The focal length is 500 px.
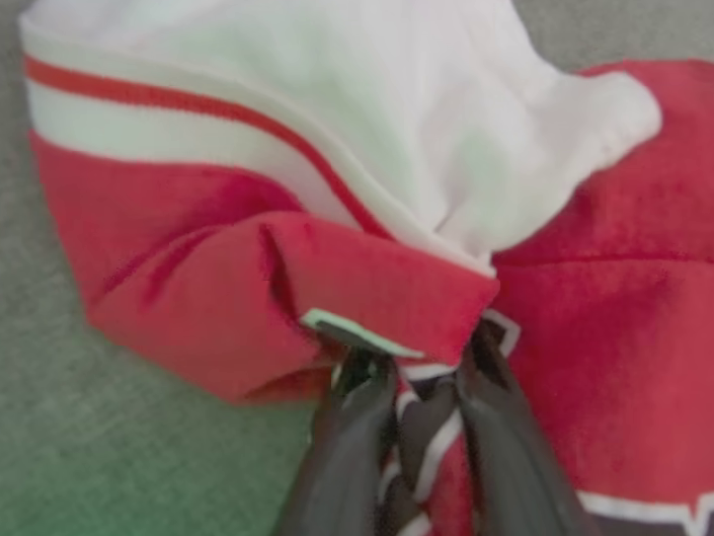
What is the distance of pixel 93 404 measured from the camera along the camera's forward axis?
0.334ft

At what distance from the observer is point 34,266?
0.102 metres

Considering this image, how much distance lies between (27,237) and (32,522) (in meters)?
0.051

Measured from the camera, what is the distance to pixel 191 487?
0.106 metres

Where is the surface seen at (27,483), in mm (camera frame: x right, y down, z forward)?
(-57, 38, 95)

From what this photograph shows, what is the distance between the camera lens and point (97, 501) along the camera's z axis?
10.0 cm

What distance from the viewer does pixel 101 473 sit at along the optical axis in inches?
3.96

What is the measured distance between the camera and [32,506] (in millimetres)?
95

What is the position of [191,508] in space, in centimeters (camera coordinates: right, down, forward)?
(-3.2, 4.7, 10.6)

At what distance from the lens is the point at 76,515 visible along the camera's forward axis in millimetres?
98

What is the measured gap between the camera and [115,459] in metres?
0.102

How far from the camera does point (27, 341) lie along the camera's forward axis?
99mm

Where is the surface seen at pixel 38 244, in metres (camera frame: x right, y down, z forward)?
(-0.060, -0.005, 0.103)
